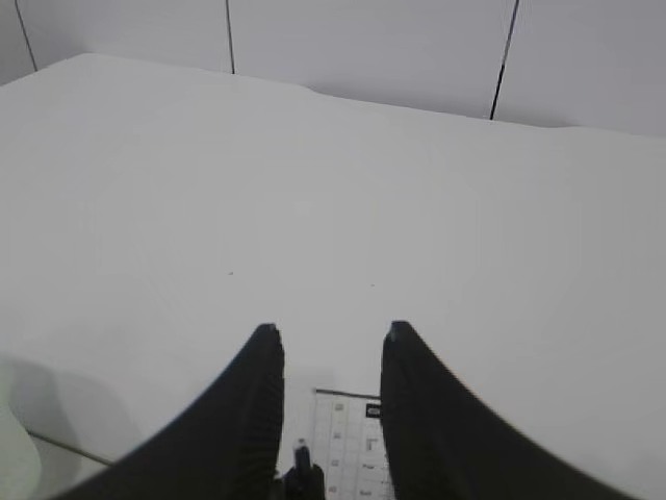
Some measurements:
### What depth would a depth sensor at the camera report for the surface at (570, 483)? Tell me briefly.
2.4 inches, roughly.

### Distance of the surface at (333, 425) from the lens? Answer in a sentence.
It's about 6.2 inches away.

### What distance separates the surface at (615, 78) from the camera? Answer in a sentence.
It's roughly 24.1 inches from the lens.

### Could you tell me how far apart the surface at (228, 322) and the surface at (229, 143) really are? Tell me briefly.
roughly 11.7 inches

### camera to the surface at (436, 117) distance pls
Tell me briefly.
27.0 inches or so.

